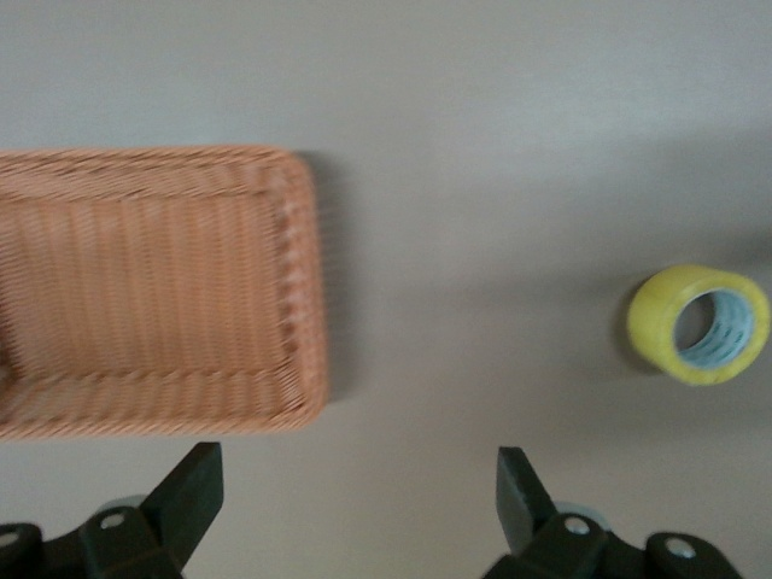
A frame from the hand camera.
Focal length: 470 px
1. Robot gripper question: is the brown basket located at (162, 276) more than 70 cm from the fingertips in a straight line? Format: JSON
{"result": false}
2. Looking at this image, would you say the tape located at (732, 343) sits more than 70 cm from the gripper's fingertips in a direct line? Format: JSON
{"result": false}
